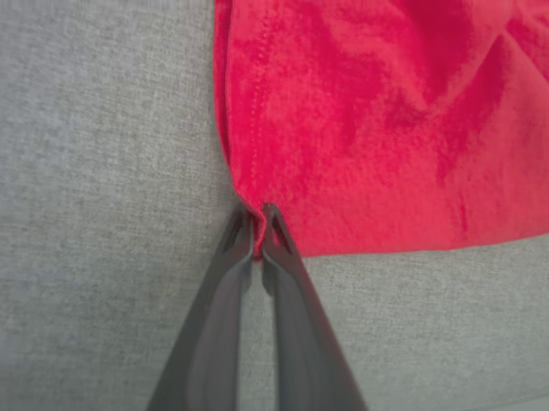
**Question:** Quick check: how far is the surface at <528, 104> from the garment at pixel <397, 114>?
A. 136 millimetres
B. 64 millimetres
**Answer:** B

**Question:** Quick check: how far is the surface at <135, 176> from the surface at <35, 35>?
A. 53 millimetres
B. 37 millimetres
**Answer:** A

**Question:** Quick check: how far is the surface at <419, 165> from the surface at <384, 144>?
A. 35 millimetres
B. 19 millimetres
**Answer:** B

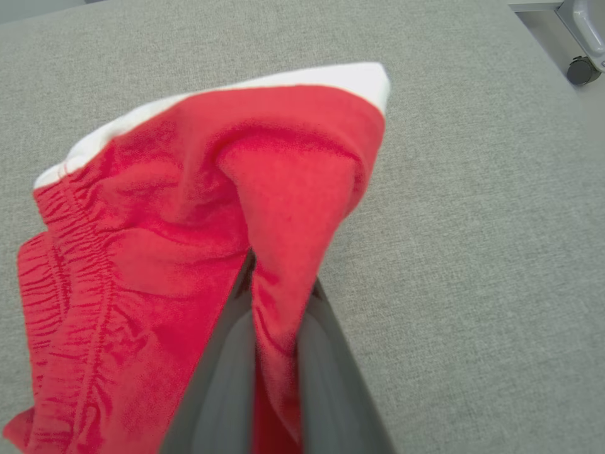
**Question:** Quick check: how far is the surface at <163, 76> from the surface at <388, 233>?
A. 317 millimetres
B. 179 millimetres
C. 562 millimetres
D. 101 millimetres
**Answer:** B

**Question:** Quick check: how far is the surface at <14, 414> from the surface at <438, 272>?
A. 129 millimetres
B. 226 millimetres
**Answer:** B

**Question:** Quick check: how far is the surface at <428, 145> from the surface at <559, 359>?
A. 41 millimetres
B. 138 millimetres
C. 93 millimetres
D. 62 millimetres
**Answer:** B

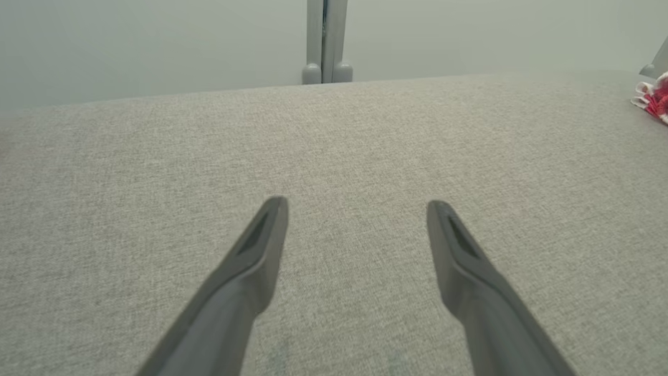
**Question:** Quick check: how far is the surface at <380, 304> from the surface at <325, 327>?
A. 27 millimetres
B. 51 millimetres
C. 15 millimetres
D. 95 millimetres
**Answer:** A

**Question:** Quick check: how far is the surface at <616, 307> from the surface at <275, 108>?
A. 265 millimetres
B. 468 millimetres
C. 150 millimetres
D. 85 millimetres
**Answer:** A

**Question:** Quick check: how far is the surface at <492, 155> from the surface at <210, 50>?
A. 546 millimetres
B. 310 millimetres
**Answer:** A

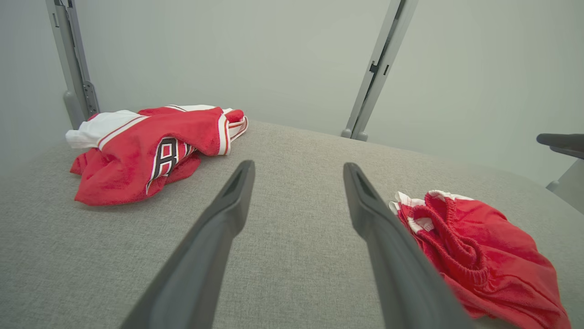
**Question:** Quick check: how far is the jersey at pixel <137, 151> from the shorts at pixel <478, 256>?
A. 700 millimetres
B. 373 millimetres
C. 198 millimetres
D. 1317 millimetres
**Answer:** B

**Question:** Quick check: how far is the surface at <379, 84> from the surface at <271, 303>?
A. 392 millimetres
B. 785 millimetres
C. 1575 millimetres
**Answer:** B

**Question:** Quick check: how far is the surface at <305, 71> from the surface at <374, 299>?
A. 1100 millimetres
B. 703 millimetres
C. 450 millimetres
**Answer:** B

